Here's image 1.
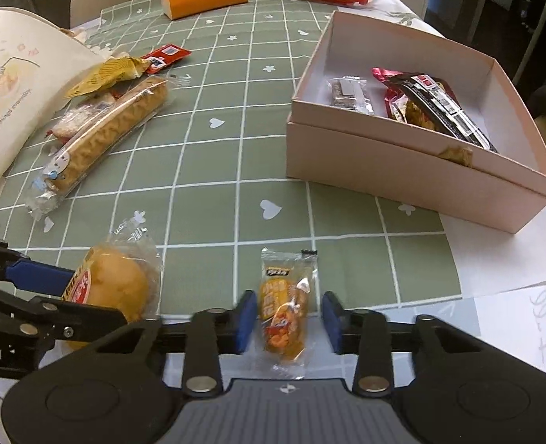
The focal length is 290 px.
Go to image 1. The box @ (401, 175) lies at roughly 0.182 m from the camera.
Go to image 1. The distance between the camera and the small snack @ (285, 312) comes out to 0.135 m.
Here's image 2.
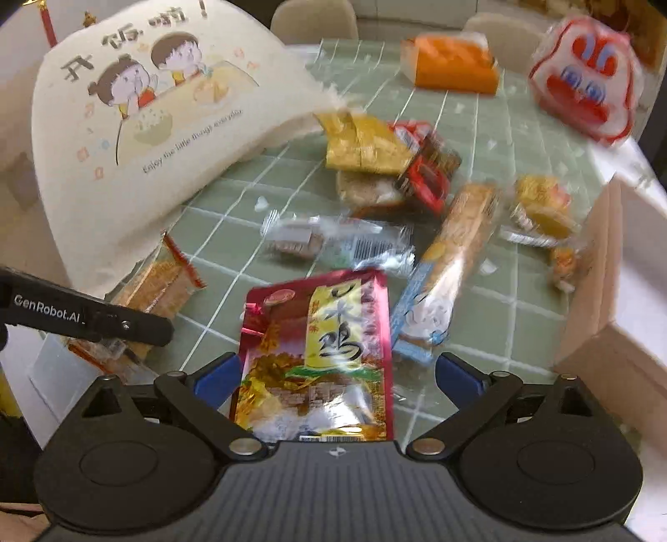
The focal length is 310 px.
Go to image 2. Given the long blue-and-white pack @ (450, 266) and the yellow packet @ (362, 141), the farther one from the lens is the yellow packet.
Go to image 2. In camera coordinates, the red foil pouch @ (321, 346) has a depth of 0.174 m.
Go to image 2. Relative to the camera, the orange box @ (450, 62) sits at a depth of 0.380 m.
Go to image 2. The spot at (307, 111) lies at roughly 0.333 m from the camera.
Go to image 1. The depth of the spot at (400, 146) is 0.163 m.
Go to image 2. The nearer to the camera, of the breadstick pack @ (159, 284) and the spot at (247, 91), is the breadstick pack @ (159, 284).
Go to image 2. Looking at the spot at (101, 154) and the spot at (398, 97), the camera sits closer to the spot at (101, 154).
